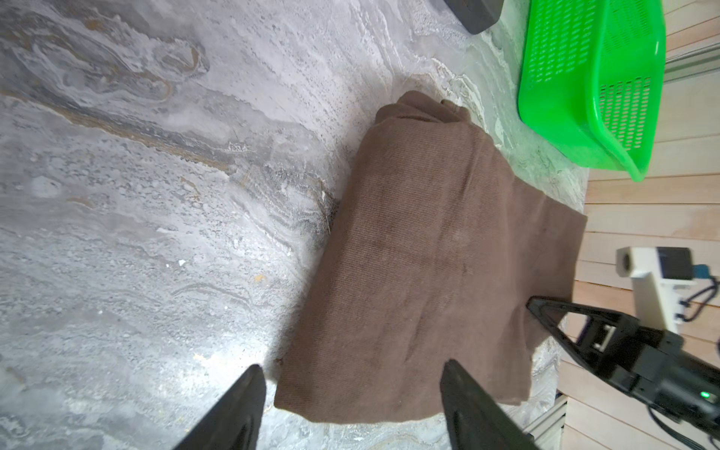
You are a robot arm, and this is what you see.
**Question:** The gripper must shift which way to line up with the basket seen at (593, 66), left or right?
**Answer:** I'd say right.

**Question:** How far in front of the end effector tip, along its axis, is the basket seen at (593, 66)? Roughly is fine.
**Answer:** Estimated 26 centimetres.

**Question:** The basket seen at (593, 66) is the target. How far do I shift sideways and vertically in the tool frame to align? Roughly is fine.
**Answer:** Move the gripper 27 centimetres right and 12 centimetres up.

